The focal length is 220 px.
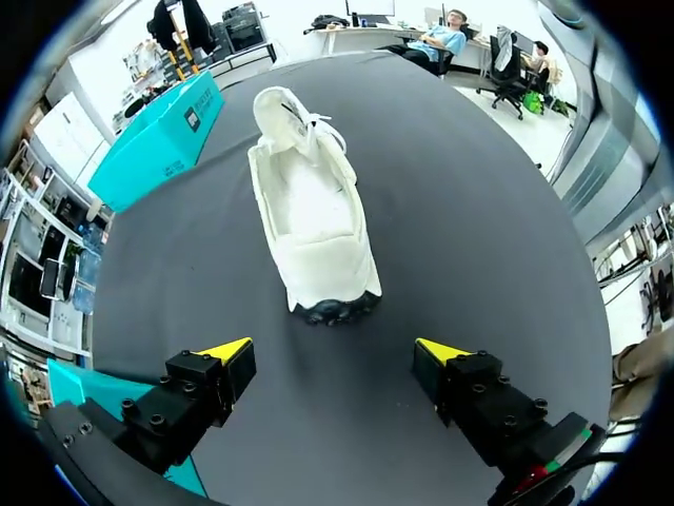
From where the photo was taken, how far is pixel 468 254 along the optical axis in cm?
21.9

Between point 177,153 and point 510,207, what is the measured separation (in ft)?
1.873

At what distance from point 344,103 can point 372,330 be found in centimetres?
43.2

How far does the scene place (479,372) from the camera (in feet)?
0.188

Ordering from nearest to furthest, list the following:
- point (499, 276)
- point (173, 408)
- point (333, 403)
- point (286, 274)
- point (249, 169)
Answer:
point (173, 408), point (286, 274), point (333, 403), point (499, 276), point (249, 169)

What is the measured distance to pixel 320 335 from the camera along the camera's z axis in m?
0.205

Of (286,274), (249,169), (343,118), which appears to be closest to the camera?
(286,274)

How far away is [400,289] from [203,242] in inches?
10.24

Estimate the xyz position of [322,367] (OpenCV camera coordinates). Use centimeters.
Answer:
(-1.2, 10.3, 19.2)

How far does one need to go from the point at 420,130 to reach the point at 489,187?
15.6 centimetres

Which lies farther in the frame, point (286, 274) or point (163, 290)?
point (163, 290)

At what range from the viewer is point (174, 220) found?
30.2 cm

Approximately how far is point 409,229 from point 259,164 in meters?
0.171

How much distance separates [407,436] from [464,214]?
25.9 cm

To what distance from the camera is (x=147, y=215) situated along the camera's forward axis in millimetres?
326

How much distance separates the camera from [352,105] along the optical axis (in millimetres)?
377

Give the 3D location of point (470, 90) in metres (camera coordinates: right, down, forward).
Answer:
(1.755, -2.187, 1.859)

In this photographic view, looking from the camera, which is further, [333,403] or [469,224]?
[469,224]

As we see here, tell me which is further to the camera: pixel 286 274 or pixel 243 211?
pixel 243 211

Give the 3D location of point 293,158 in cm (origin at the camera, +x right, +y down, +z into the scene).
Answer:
(-4.0, -9.6, 19.7)

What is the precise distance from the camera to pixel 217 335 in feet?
0.705

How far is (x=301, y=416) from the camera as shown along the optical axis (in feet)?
0.566

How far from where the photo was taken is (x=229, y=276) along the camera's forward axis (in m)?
0.244
